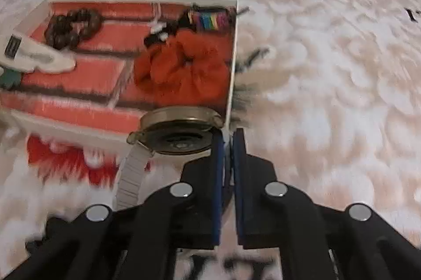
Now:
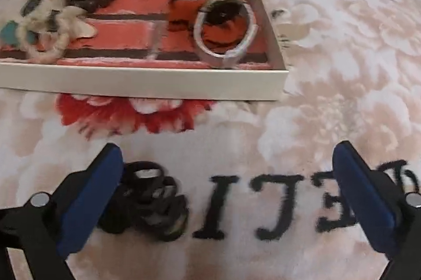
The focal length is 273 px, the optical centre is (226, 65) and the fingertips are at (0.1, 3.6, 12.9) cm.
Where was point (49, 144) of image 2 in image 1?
[16, 179]
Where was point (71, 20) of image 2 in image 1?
[51, 58]
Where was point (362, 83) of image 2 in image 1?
[327, 156]
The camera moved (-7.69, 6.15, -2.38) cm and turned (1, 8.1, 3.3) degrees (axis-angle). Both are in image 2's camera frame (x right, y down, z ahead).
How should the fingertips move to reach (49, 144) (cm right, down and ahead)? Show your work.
Same point in image 1: (16, 179)
Lens distortion: too large to triangulate
Depth by eye: about 17.6 cm
Right of the camera: about -14.0 cm
Down from the camera: about 6.2 cm
Offset = (right, down, depth) - fingertips = (-14.0, 6.2, 17.6) - (0.1, 3.6, 12.9) = (-14.1, 2.6, 4.7) cm
If I closed now, would that point be between the fingertips? no
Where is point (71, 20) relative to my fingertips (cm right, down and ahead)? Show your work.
Same point in image 1: (51, 58)
Lens distortion: too large to triangulate
Depth by eye: about 26.6 cm
Right of the camera: about -17.3 cm
Down from the camera: about -5.0 cm
Offset = (right, down, depth) - fingertips = (-17.3, -5.0, 26.6) - (0.1, 3.6, 12.9) = (-17.4, -8.6, 13.7) cm
If I closed now, would that point be between the fingertips? no
